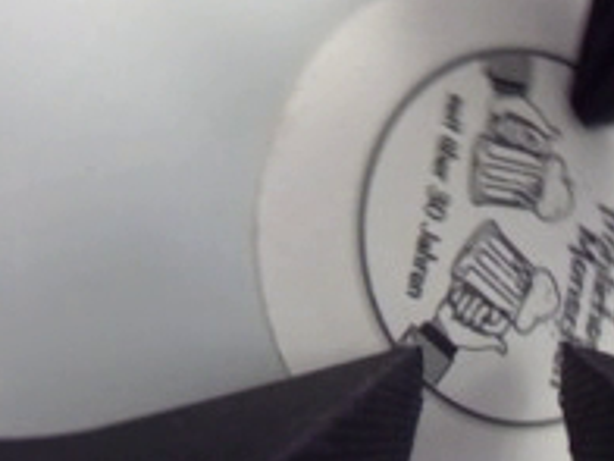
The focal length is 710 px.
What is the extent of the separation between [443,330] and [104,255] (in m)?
0.058

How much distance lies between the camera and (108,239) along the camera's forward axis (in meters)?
0.108

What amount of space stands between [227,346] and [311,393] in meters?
0.029

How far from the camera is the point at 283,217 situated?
115 mm

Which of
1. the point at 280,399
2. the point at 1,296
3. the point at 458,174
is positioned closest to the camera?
the point at 280,399

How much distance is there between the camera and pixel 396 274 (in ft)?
0.393

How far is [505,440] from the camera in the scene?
0.123 metres

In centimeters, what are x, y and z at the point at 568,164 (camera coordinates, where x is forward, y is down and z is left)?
(12.9, -1.2, -5.0)

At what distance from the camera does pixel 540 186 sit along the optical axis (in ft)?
0.417

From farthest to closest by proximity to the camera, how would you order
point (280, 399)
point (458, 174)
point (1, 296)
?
point (458, 174)
point (1, 296)
point (280, 399)

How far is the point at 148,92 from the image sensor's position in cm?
11.0

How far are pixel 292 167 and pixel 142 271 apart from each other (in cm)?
2.9

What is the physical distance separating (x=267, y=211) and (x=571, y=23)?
7.2 cm

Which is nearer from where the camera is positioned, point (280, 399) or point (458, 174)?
point (280, 399)

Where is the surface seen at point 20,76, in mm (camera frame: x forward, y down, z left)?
(105, -23, 46)

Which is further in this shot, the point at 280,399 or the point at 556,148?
the point at 556,148

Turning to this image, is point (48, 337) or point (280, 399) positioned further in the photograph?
point (48, 337)

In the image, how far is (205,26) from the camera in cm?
11.3

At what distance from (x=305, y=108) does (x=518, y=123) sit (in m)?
0.041

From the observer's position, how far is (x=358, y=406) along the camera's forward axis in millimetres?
84

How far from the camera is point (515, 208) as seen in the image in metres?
0.126

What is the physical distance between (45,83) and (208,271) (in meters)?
0.039

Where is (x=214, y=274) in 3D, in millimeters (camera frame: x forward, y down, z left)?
(112, 7, 15)
